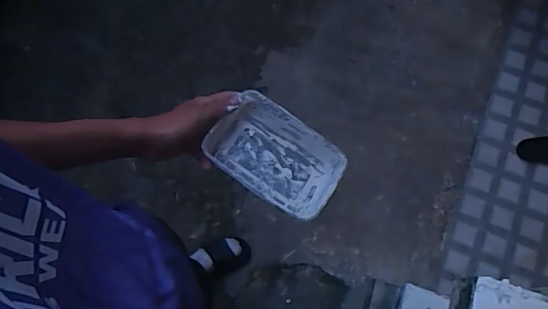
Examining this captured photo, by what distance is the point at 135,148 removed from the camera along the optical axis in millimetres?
551

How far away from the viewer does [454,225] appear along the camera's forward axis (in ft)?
5.08

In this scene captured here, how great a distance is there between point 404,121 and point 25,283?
147.7 centimetres

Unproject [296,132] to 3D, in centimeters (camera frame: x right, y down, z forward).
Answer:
(3.1, -2.9, 62.9)

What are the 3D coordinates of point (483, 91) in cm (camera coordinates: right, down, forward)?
(74.7, -22.6, 167.1)

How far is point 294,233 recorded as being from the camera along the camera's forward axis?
5.076ft

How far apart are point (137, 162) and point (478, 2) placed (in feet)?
4.60

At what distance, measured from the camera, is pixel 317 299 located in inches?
57.91

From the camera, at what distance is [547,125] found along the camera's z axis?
1.62m

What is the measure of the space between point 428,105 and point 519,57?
390mm

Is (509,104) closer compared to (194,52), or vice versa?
(509,104)

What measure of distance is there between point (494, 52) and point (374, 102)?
481 mm

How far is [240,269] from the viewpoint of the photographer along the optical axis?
59.45 inches

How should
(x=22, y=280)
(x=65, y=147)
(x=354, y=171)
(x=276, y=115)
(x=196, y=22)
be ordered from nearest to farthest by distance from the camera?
(x=22, y=280)
(x=65, y=147)
(x=276, y=115)
(x=354, y=171)
(x=196, y=22)

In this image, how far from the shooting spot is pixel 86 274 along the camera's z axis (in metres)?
0.43

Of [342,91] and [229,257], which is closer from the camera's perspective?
[229,257]

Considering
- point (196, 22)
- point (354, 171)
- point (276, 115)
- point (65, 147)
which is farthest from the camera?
point (196, 22)

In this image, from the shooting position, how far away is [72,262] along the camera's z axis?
1.381ft

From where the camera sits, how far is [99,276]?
17.36 inches

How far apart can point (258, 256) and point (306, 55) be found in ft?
2.47

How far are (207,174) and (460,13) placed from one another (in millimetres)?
1124

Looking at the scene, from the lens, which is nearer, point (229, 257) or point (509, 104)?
point (229, 257)

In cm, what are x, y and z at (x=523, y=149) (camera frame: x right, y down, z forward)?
(86.0, -1.6, 161.0)
